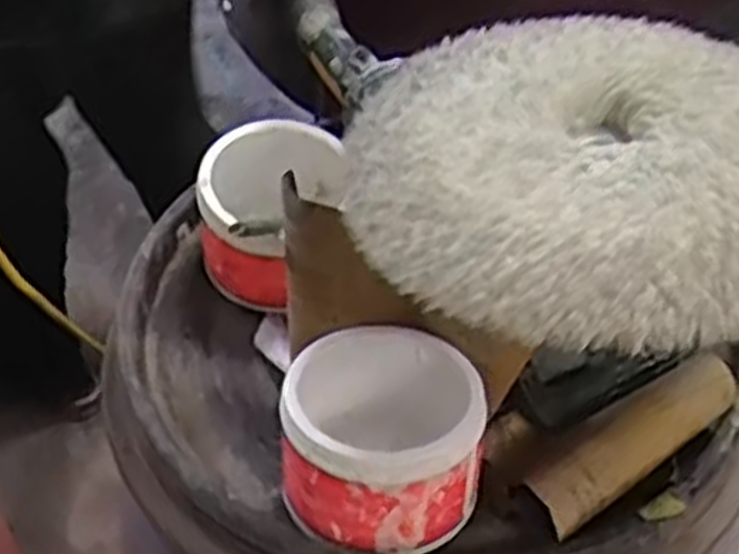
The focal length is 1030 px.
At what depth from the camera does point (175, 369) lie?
638 millimetres

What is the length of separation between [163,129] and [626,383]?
36.98 inches

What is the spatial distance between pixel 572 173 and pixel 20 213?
103.0 centimetres

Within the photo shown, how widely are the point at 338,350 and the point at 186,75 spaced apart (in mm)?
875

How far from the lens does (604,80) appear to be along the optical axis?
514 mm

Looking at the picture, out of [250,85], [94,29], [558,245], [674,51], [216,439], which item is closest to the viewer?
[558,245]

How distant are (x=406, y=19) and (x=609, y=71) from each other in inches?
32.71

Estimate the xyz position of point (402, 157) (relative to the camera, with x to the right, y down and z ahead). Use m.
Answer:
(0.016, -0.057, 0.496)

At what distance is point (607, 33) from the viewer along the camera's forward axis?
0.554 m

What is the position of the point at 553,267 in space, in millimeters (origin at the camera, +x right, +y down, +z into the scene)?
(79, -4, 438)

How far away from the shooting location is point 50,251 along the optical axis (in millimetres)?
1445

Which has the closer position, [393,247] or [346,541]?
[393,247]

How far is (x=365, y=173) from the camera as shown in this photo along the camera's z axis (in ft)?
1.656

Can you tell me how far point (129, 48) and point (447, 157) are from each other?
88.2 cm

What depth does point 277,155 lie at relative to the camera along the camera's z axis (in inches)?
25.89

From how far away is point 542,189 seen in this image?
0.463 m

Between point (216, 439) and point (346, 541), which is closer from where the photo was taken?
point (346, 541)

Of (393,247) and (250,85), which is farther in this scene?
(250,85)

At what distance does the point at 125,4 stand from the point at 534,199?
87.5 cm

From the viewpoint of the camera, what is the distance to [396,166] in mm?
494

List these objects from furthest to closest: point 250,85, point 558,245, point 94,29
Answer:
1. point 250,85
2. point 94,29
3. point 558,245

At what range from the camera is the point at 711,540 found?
0.575 meters

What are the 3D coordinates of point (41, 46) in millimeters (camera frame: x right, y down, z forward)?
(-376, -266, 1205)
